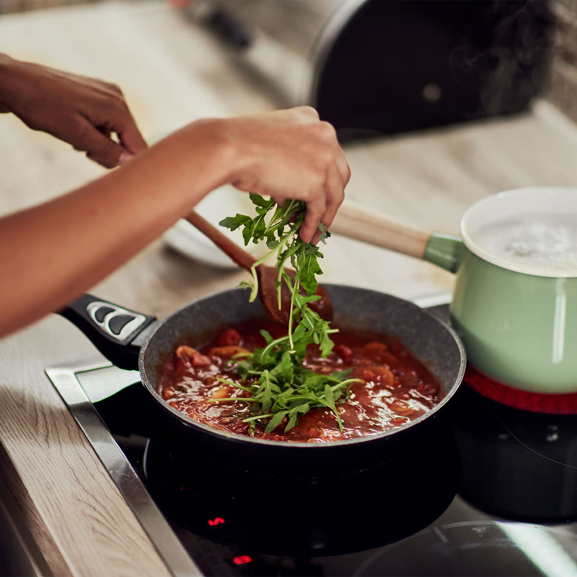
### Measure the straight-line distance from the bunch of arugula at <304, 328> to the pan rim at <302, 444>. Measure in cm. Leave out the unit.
12.5

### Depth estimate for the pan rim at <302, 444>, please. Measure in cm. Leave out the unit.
80.4

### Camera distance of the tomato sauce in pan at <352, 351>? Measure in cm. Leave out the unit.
99.5

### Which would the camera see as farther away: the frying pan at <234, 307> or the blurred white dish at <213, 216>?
blurred white dish

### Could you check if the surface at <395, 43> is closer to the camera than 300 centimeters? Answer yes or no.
yes

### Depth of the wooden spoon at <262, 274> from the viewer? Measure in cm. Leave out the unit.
96.6

